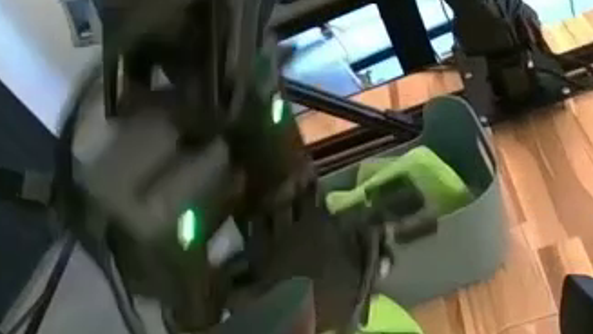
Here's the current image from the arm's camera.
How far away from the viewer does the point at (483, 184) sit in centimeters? 59.4 centimeters.
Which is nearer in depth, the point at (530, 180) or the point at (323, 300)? The point at (323, 300).
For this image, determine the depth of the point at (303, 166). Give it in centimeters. 33.3 centimeters.
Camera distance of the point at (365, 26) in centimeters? 309.6 centimeters.
